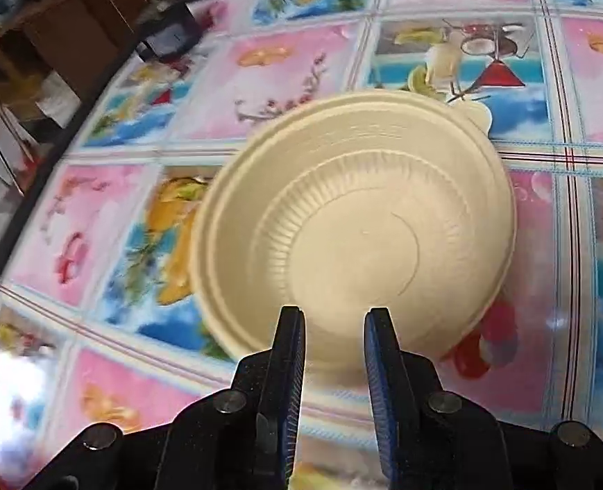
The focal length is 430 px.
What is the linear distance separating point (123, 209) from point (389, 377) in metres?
0.278

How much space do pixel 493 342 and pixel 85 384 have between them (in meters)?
0.244

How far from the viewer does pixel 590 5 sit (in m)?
0.243

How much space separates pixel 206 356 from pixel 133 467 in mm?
159

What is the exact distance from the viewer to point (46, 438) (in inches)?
9.31

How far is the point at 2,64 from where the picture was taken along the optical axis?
156.2cm

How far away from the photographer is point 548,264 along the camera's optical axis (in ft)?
0.588

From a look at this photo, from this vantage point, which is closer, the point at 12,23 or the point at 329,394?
the point at 329,394

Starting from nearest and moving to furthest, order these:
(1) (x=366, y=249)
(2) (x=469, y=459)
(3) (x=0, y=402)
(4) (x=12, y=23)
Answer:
(2) (x=469, y=459) → (1) (x=366, y=249) → (3) (x=0, y=402) → (4) (x=12, y=23)

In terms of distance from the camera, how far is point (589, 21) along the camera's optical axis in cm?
23.6

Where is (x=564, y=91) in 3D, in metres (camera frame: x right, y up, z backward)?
(0.165, 0.094, -0.218)

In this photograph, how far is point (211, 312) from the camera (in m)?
0.182

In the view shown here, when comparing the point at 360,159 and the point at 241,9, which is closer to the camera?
the point at 360,159

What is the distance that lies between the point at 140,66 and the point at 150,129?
13.4 centimetres

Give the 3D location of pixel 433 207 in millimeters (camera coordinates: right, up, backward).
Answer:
(65, 18, -203)

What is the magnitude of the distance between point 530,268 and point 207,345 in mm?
172

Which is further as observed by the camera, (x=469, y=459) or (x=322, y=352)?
(x=322, y=352)

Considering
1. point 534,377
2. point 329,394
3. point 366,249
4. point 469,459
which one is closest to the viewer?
point 469,459

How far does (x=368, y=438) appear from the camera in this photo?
17.4cm

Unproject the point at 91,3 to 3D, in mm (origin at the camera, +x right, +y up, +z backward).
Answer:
(-695, 758, -1094)

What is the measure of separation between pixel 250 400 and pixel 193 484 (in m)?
0.026

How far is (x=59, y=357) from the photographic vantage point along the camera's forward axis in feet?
0.867

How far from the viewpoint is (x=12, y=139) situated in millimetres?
1911
